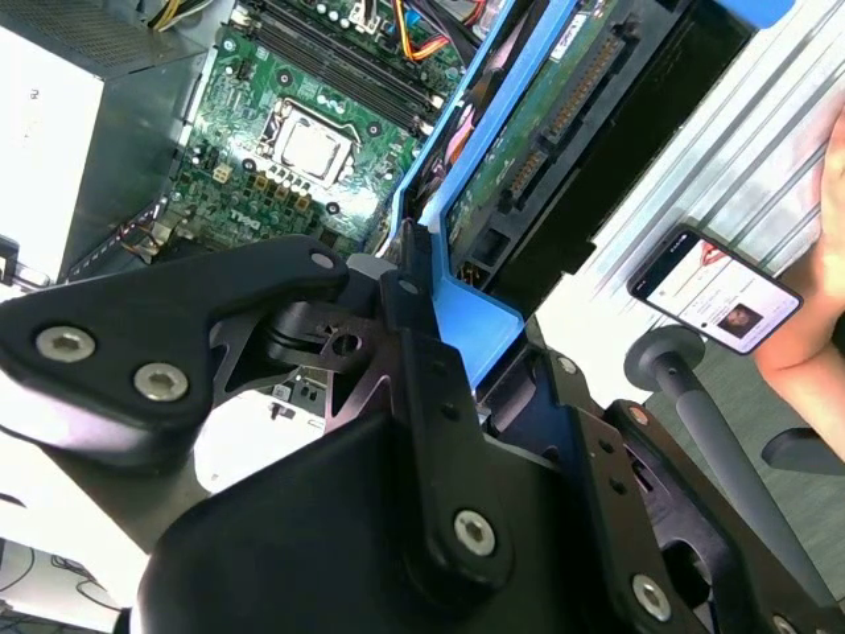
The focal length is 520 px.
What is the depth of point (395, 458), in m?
0.076
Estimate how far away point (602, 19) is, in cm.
10.8
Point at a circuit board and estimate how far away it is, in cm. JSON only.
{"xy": [288, 157], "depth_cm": 41.2}
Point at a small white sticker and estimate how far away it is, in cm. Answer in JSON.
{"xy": [578, 20], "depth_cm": 11.9}
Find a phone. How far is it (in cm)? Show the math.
Pixel: (693, 280)
Edge pixels: (695, 329), (736, 254)
Span in pixels = sqrt((736 - 695)**2 + (329 - 254)**2) = 85 px
Physical span ~ 8.1 cm
Depth = focal length * physical span / span in pixels = 520 * 8.1 / 85 = 49.6 cm
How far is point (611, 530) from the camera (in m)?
0.075
